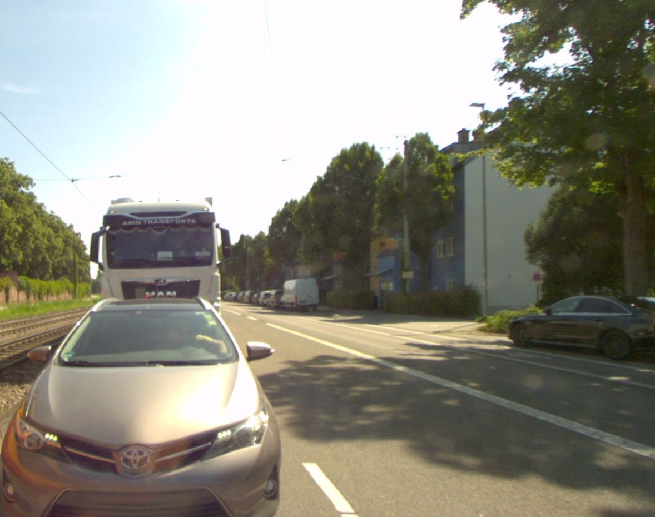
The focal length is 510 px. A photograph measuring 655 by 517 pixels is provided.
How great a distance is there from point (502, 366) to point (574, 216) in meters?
13.4

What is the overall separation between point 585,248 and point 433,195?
1052cm

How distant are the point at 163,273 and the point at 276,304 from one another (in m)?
40.9

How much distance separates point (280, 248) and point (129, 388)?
60.6 meters

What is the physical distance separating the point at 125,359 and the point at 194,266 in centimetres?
535

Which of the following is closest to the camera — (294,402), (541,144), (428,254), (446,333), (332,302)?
(294,402)

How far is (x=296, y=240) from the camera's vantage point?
62.8 m

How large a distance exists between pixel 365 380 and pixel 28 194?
201 ft

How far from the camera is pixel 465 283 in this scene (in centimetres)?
3475

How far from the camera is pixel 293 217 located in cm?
6384

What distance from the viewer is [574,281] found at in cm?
2406

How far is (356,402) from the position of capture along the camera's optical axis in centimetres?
738

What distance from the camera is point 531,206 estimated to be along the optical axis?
36.3 m

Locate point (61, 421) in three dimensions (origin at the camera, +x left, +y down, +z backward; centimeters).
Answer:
(162, 101, -276)

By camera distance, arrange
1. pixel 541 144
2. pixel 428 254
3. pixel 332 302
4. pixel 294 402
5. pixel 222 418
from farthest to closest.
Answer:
pixel 332 302 > pixel 428 254 > pixel 541 144 > pixel 294 402 > pixel 222 418

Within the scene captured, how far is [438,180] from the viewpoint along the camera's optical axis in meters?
34.8

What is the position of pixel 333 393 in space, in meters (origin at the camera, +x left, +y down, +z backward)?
(-0.01, 2.08, -8.02)

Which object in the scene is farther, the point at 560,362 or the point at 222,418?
the point at 560,362

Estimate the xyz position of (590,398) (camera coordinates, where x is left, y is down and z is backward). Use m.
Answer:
(-3.57, 2.08, -8.71)

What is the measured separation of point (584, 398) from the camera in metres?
8.72

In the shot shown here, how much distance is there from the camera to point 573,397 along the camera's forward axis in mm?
8828

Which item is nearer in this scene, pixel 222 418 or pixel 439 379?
pixel 222 418

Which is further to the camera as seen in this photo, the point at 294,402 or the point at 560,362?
the point at 560,362
